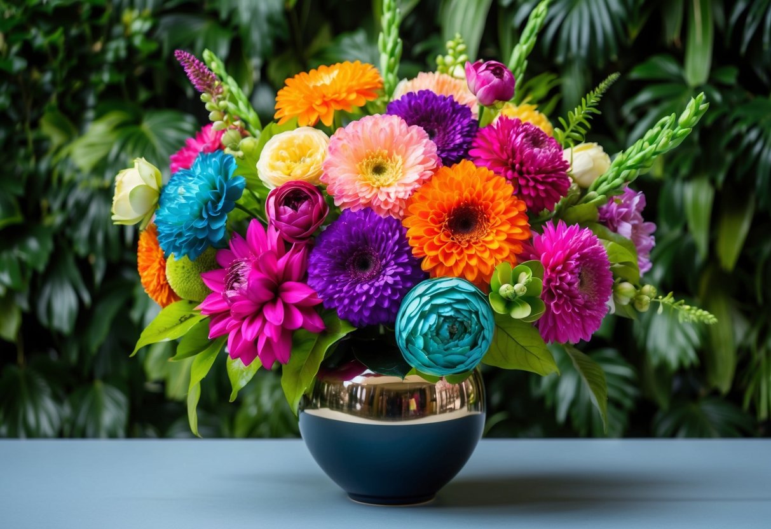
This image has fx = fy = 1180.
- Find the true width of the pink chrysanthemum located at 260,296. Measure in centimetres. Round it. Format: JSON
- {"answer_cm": 10}
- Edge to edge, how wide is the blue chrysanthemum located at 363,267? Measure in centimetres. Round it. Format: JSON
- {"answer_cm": 10}
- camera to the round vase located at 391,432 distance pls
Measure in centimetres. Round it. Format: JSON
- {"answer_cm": 103}
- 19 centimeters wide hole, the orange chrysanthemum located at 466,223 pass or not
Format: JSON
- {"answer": true}
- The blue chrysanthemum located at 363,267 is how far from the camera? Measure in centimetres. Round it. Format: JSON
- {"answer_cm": 101}
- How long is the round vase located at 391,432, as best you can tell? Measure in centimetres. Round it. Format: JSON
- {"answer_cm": 16}
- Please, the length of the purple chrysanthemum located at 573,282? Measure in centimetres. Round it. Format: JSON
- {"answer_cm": 10}
